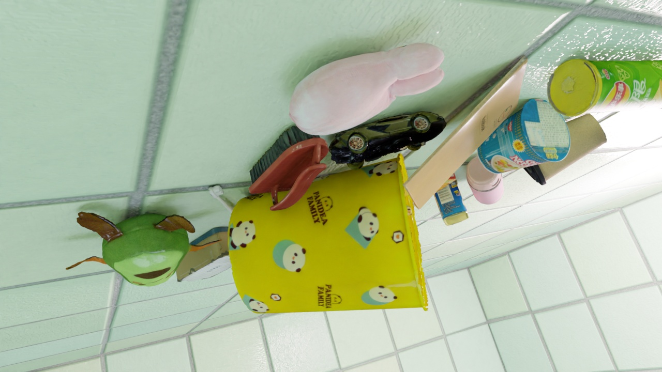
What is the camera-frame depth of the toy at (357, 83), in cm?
47.2
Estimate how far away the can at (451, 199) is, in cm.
99.2
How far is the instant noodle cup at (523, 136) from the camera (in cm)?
73.2
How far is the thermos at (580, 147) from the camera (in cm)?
83.5
